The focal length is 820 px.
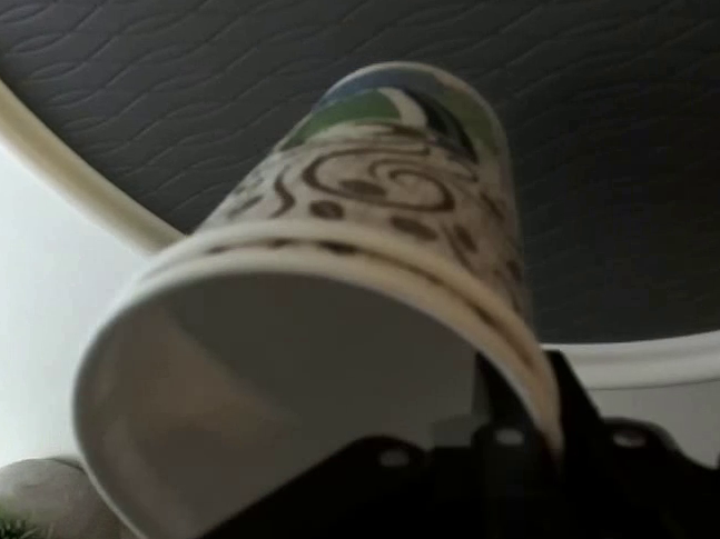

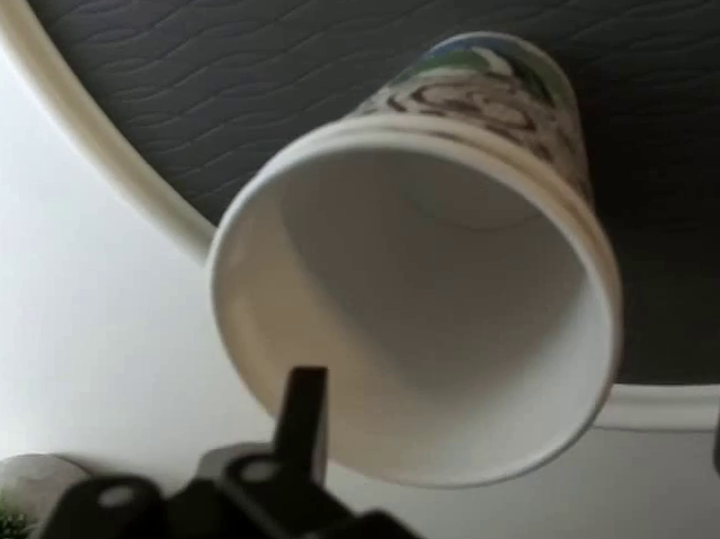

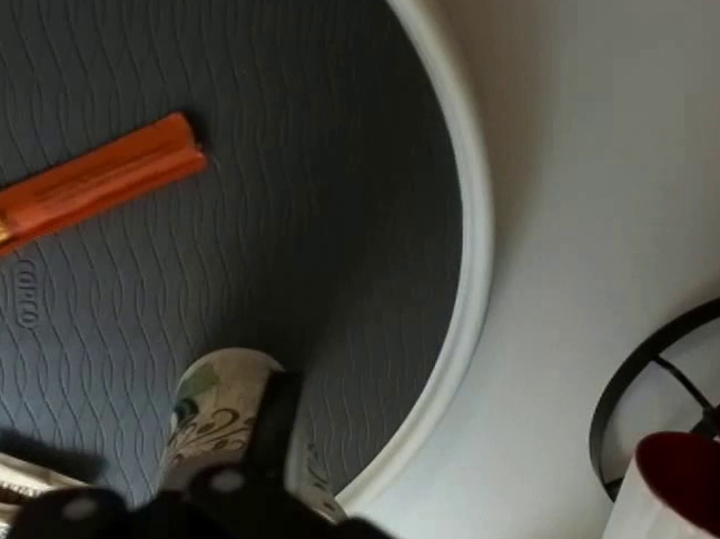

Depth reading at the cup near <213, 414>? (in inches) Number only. 14.7
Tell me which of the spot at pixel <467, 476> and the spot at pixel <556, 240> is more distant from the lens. spot at pixel <467, 476>
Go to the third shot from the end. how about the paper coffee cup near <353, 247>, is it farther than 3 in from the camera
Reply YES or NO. YES
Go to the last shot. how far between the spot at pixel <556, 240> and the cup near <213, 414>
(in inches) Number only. 8.1
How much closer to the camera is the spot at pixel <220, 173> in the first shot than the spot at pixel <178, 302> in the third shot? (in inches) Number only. 4.0
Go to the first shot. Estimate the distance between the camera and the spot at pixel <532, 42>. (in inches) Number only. 9.8
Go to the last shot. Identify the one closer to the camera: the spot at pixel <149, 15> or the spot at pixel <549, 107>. spot at pixel <149, 15>
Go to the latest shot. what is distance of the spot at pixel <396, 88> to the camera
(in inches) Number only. 14.6
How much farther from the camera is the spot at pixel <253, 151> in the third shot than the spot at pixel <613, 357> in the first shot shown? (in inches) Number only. 2.7
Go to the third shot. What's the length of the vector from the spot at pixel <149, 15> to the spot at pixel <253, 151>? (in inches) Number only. 2.8
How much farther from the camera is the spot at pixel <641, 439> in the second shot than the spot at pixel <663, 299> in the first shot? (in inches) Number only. 2.0
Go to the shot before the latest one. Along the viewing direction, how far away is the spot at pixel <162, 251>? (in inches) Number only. 13.8
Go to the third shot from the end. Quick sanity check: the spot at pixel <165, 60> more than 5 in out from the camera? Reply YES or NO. YES
